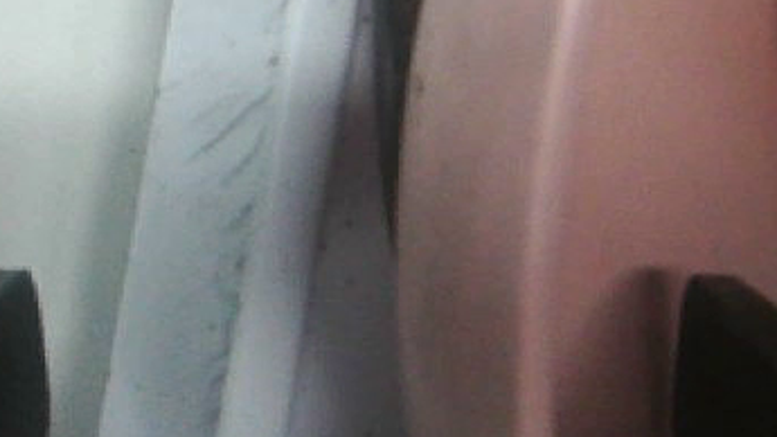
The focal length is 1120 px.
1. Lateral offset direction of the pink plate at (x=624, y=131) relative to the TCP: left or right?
Right
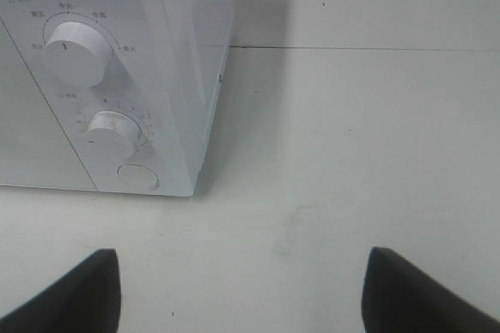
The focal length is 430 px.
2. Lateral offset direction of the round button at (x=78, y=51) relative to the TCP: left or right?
Left
